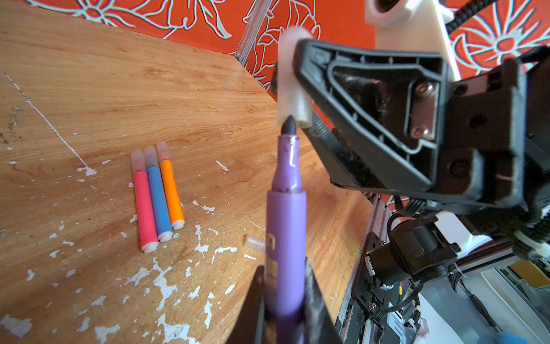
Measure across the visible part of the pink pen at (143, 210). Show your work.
True span ≈ 13.3 cm
Endpoints: (134, 150), (150, 252)
Span in pixels = √((150 - 134)² + (252 - 150)²) = 103 px
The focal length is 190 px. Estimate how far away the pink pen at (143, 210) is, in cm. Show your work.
Distance = focal length × true span / span in pixels = 190 × 13.3 / 103 = 24.5 cm
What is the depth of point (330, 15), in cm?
60.5
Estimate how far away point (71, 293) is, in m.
0.165
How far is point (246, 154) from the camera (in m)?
0.413
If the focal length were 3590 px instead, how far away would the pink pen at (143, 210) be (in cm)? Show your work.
Distance = focal length × true span / span in pixels = 3590 × 13.3 / 103 = 463.6 cm
